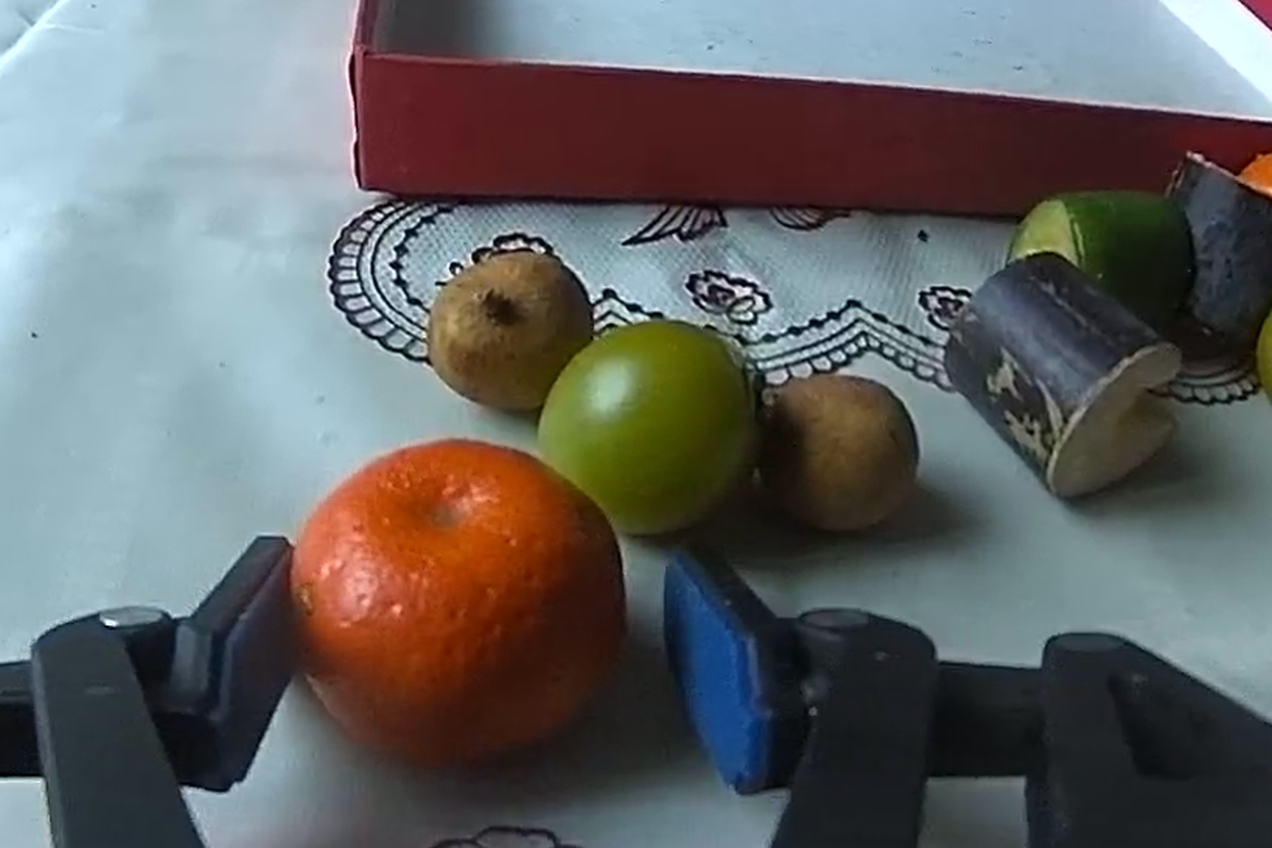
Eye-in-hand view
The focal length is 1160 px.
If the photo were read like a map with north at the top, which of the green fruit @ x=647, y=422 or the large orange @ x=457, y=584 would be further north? the green fruit
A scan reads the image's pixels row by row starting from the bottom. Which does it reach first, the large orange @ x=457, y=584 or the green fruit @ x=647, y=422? the large orange
